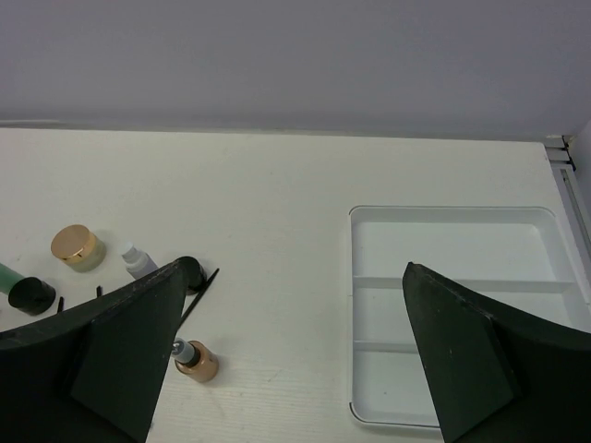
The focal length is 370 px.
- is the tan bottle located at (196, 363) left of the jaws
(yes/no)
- Yes
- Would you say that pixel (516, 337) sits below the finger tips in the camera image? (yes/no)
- Yes
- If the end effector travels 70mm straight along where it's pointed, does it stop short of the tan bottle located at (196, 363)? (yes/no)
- No
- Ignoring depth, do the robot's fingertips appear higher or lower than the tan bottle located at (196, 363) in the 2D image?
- Higher
